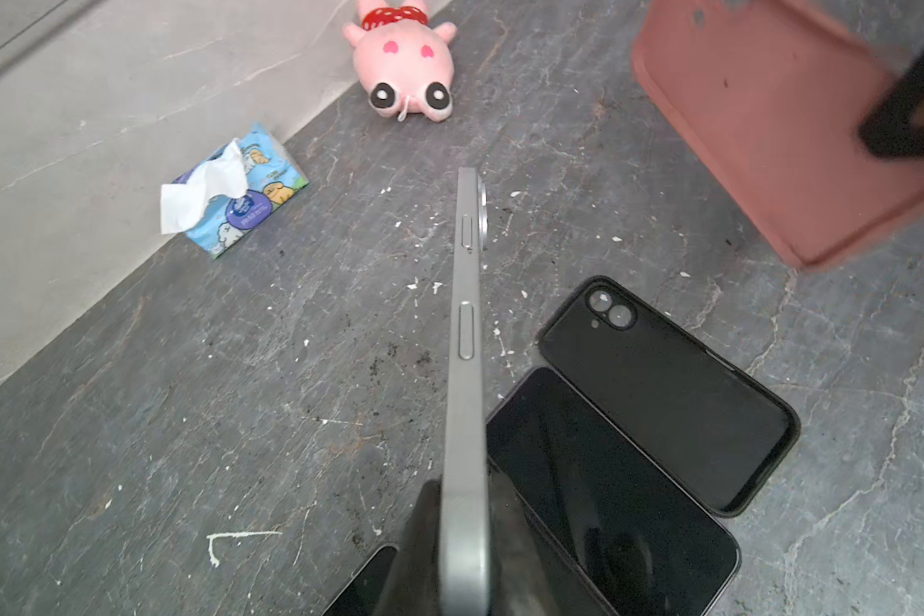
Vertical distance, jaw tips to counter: 198 mm.
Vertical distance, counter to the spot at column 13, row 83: 197 mm.
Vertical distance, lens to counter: 298 mm.
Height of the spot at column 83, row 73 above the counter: 171 mm.
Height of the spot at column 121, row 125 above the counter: 117 mm.
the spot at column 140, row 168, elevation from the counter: 73 mm.
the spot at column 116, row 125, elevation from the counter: 120 mm.
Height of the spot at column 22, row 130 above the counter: 165 mm.
